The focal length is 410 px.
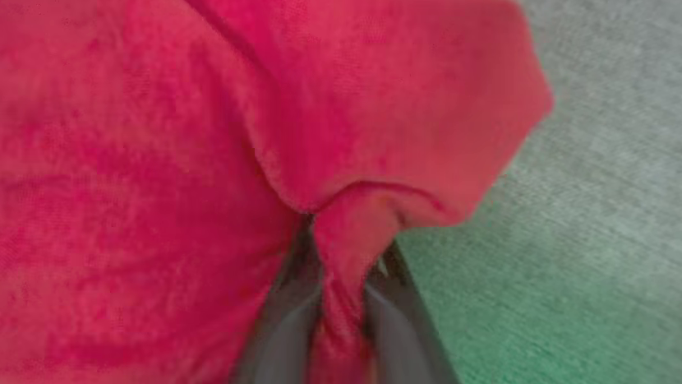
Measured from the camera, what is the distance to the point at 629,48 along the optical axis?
0.304ft

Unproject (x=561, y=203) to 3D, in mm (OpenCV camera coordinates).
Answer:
(50, 3, 93)

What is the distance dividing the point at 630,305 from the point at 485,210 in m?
0.04

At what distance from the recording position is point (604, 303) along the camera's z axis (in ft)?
0.31

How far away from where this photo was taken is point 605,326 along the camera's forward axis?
0.09m

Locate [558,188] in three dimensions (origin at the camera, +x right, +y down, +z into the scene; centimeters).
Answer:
(5.0, -0.1, 9.3)

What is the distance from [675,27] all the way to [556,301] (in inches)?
2.78

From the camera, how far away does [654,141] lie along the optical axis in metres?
0.09

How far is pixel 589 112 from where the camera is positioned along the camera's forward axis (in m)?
0.09

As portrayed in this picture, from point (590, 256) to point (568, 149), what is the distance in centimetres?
2.4

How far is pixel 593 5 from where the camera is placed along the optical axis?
0.09 metres

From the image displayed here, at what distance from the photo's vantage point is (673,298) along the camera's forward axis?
0.09 metres

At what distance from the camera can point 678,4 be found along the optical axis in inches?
3.62

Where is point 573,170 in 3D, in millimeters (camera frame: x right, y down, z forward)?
(53, -5, 93)

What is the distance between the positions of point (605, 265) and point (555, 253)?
0.01 metres

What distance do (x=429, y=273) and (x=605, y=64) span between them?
64 millimetres

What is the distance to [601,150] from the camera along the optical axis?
0.09 metres
